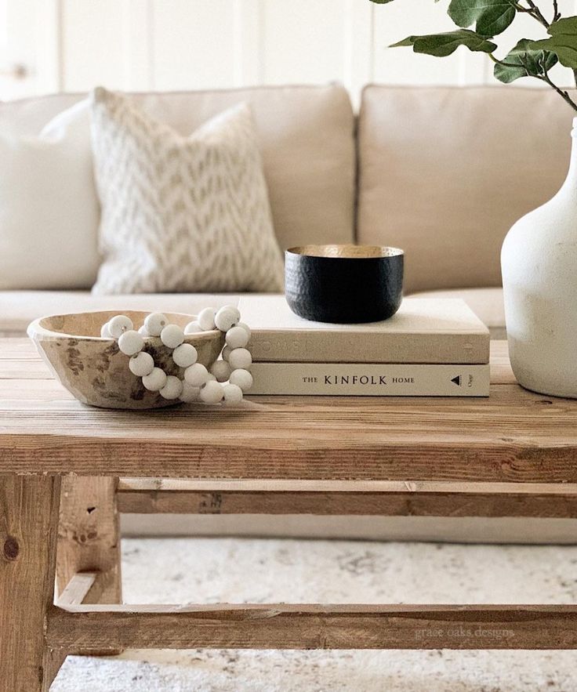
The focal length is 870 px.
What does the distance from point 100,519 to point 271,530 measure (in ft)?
1.59

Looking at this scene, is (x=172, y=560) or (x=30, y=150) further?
(x=30, y=150)

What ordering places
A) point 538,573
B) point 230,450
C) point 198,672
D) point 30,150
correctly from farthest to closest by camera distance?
1. point 30,150
2. point 538,573
3. point 198,672
4. point 230,450

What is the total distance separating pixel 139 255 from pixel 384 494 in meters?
0.88

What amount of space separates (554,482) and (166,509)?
24.7 inches

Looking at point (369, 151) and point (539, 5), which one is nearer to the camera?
point (369, 151)

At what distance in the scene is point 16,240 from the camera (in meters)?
1.91

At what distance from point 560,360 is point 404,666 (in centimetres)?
55

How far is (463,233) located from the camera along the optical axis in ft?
6.60

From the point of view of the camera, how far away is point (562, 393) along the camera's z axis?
3.04 ft

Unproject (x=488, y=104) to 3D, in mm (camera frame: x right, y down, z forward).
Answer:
(476, -574, 2066)

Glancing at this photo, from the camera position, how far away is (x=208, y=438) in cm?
78

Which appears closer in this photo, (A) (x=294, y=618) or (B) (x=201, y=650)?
(A) (x=294, y=618)

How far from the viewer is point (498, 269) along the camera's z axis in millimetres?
2004

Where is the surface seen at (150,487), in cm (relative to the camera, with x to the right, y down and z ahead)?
(-20, 20, 124)

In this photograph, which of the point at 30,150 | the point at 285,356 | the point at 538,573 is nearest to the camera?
the point at 285,356

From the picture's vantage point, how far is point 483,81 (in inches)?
108

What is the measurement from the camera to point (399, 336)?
91 cm

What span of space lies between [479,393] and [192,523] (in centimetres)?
84

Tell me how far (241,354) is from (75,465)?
0.66ft

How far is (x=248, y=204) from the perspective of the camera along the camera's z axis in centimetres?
191

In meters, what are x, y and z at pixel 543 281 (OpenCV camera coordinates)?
(0.26, -0.07, 0.90)

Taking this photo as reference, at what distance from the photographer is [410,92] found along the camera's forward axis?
6.95 ft
